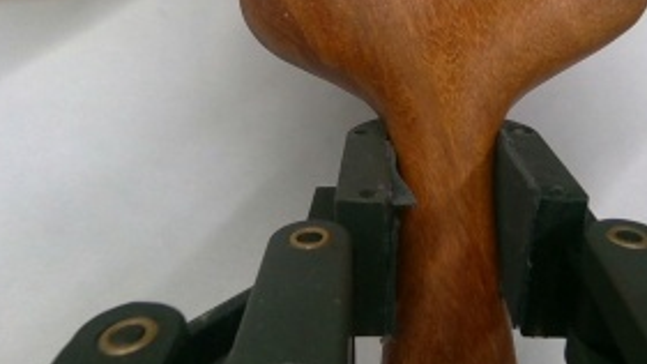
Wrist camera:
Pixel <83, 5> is 0 millimeters above the table.
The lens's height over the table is 128 millimeters.
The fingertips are 31 millimeters off the table.
